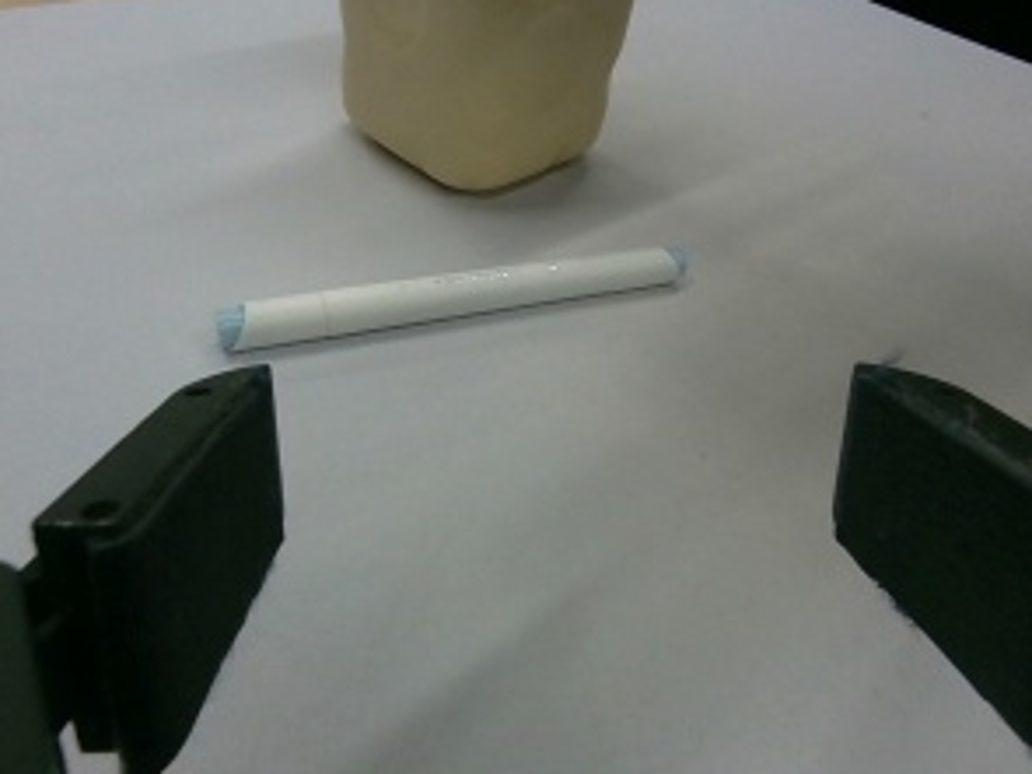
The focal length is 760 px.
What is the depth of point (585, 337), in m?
0.23
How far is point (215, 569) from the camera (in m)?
0.08
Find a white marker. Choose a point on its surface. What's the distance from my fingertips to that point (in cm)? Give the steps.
Where the fingertips would meet: pixel (564, 404), depth: about 11.4 cm
White marker: pixel (285, 320), depth: about 20.4 cm
Forward = object depth - fingertip depth = 20.4 - 11.4 = 9.0 cm
Right of the fingertips: about -6.7 cm
Down from the fingertips: about -1.7 cm
Total distance = sqrt(forward^2 + right^2 + down^2) = sqrt(9.0^2 + (-6.7)^2 + (-1.7)^2) = 11.3 cm
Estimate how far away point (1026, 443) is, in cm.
7.6
